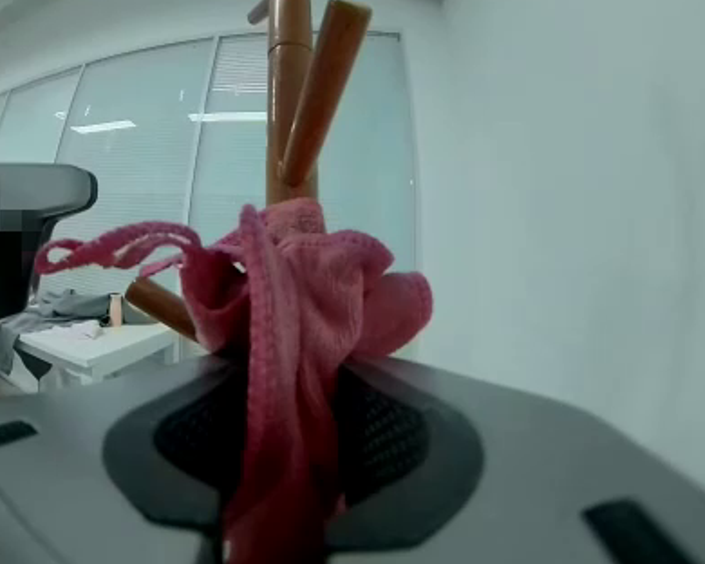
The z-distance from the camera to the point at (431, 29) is 103.3 cm.
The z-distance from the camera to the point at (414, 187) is 112.8 cm.
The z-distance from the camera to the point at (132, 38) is 81.2 cm.
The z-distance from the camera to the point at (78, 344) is 54.1 cm.
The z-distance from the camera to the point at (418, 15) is 101.4 cm.
